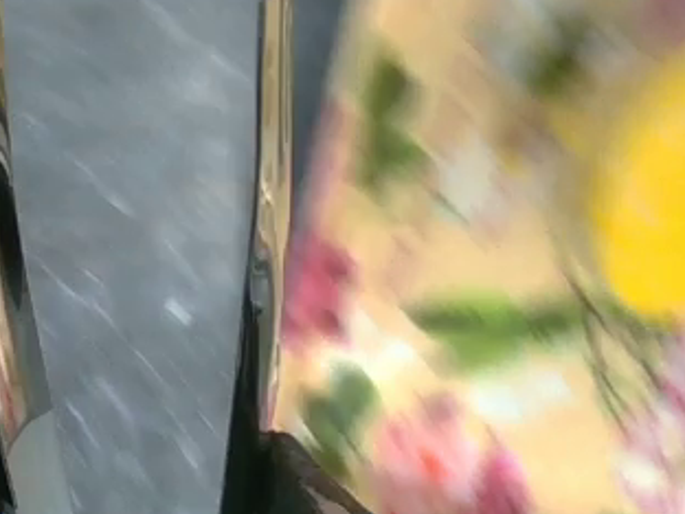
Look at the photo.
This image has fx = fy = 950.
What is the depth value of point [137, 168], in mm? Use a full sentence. Point [137, 168] is at a depth of 242mm.
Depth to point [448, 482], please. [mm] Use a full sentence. In camera coordinates, point [448, 482] has a depth of 257mm.
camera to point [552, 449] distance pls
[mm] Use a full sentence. The picture puts point [552, 449] at a depth of 253mm.
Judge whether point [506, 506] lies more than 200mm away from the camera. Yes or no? Yes.
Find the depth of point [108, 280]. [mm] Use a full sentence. Looking through the camera, point [108, 280] is about 251mm away.
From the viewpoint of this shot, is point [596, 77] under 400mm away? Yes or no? Yes.
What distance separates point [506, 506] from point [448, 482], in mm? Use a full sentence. As the crow flies, point [506, 506] to point [448, 482] is 16mm.
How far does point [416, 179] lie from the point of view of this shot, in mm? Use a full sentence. From the look of it, point [416, 179] is 235mm from the camera.
